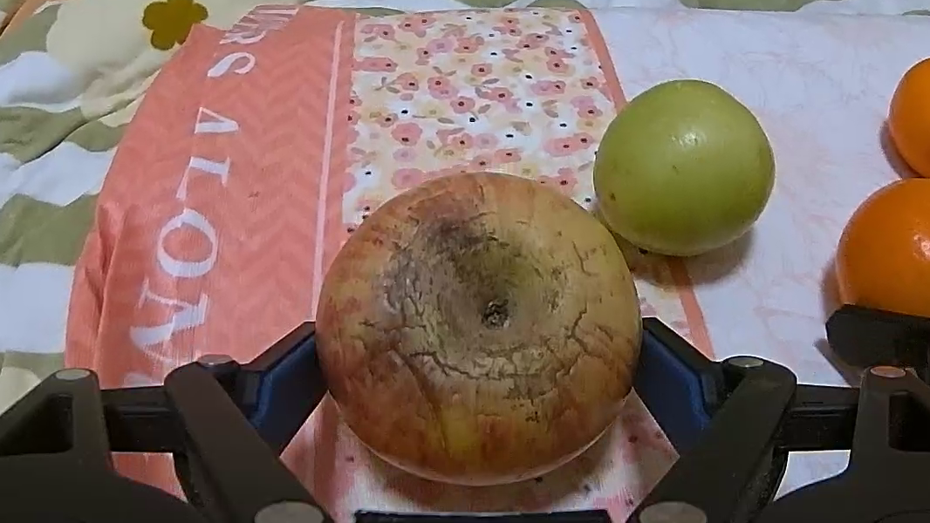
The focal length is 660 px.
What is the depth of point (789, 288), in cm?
19.5
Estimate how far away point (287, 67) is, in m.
0.257
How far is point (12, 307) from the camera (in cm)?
39.3
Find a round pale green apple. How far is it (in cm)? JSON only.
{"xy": [682, 169], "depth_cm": 17.7}
